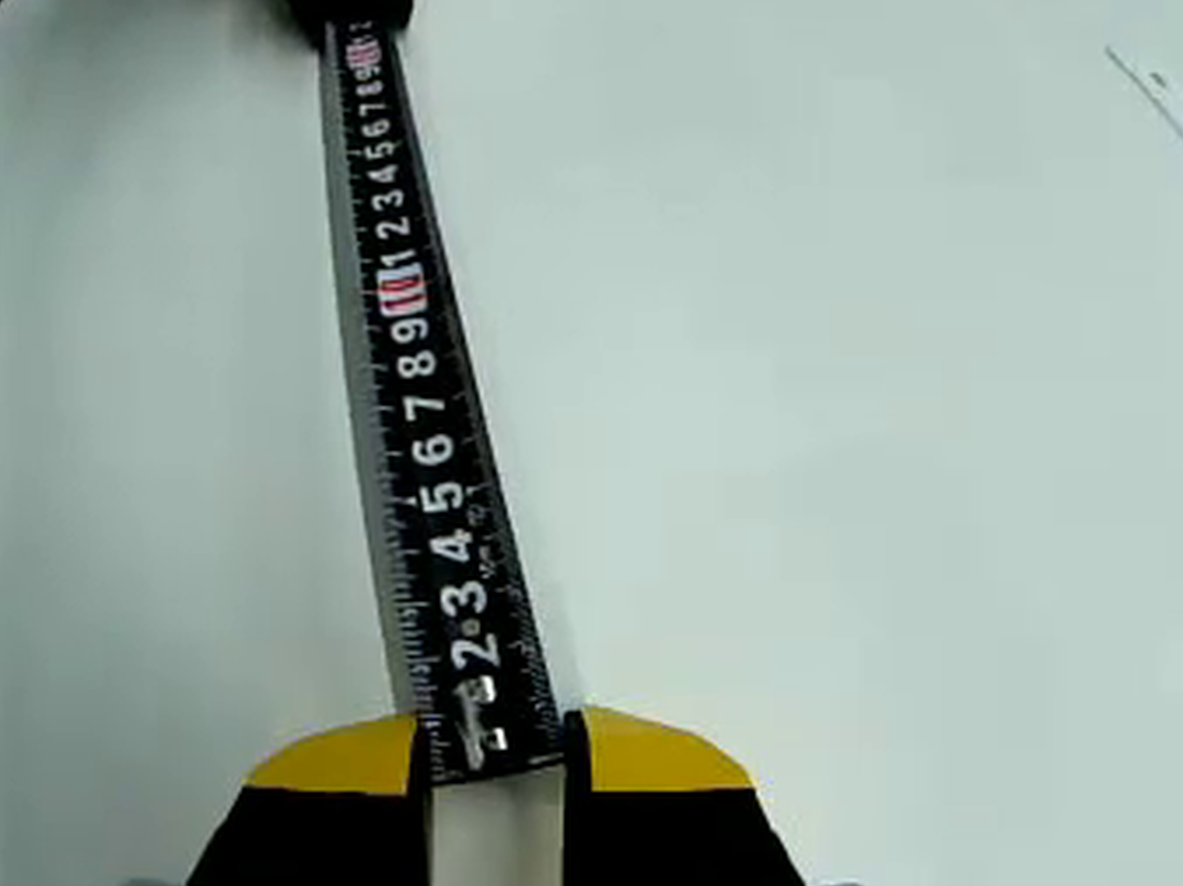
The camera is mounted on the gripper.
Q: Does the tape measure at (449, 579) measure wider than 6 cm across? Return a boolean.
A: false
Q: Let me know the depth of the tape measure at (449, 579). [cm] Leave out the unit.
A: 13.1
